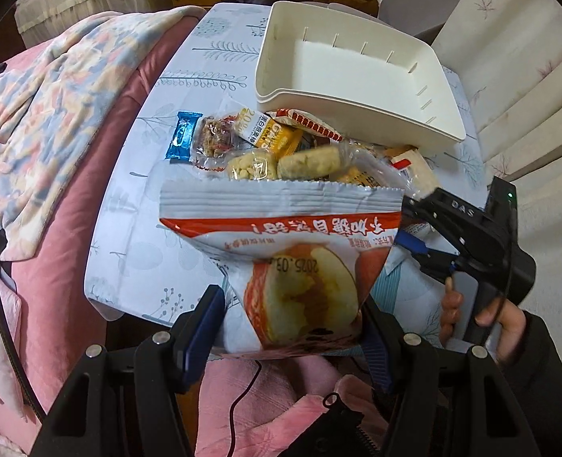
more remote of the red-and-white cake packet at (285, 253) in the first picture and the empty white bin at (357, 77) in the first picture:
The empty white bin.
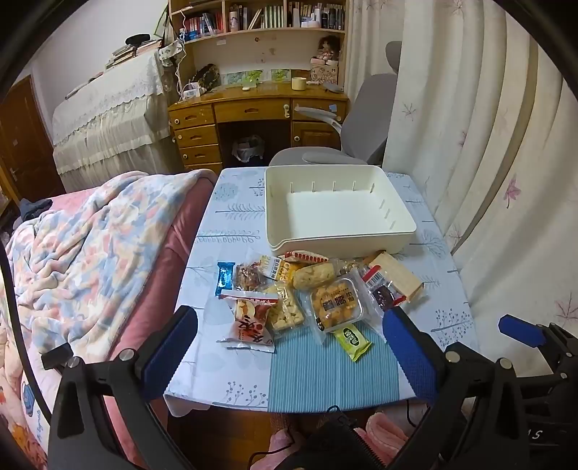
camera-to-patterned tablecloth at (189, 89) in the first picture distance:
330 millimetres.
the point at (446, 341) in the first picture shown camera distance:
165 millimetres.
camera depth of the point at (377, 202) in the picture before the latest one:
84 millimetres.
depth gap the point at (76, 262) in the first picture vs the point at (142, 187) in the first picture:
121 millimetres.
